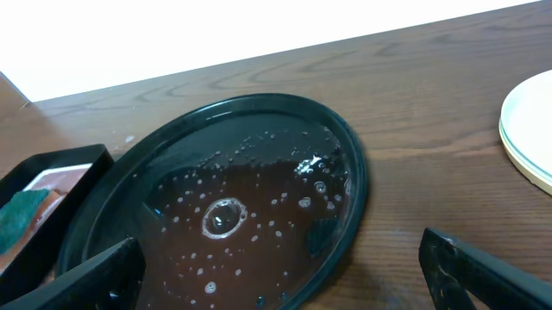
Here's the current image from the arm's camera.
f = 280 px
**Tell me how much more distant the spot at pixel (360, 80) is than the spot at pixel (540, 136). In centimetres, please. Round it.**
17 cm

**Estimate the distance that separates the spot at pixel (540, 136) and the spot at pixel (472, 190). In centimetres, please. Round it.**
9 cm

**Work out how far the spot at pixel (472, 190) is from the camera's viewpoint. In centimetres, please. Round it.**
25 cm

